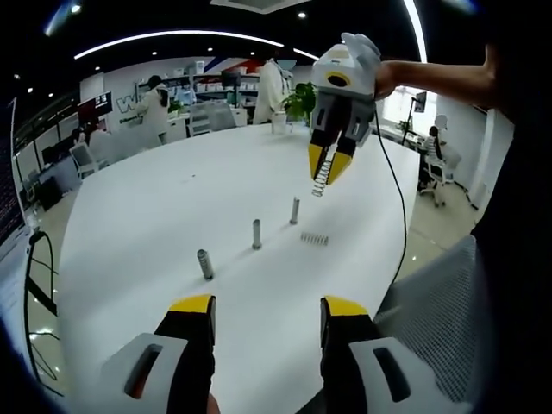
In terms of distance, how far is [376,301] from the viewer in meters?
0.228

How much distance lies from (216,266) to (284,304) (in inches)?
4.90

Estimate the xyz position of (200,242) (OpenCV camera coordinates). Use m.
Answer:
(-0.131, 0.051, 0.318)

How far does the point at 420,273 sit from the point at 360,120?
24.2 cm

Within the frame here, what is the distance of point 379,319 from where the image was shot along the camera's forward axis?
0.217 m

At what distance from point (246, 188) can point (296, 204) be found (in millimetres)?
186

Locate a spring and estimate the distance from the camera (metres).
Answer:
(319, 178), 0.248 metres

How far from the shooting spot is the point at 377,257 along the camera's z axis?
300 millimetres

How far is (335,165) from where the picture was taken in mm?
217

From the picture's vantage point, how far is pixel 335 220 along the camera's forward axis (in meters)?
0.387

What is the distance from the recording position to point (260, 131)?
1125mm

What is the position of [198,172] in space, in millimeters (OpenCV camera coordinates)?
(-241, -140, 562)

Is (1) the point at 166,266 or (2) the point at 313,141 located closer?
(2) the point at 313,141

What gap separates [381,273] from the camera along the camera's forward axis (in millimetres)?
270

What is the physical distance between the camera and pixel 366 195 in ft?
1.608

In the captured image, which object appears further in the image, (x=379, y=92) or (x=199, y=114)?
(x=199, y=114)

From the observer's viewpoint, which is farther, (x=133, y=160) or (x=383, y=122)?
(x=383, y=122)

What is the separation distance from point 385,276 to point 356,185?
1.154 feet
